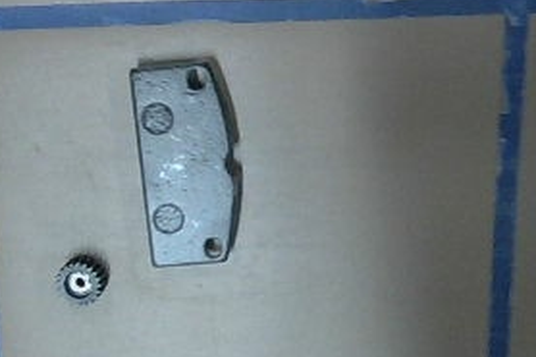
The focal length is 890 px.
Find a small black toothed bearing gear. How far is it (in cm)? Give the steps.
Position in the image: (81, 278)
Opposite edges: (66, 295), (101, 261)
Size in the image = sqrt((101 - 66)^2 + (295 - 261)^2) = 49 px
Physical size: about 2.3 cm
Depth = focal length * physical size / size in the image = 890 * 2.3 / 49 = 41.8 cm
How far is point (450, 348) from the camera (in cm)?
41.6
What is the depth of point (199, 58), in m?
0.389
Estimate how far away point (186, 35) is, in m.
0.387
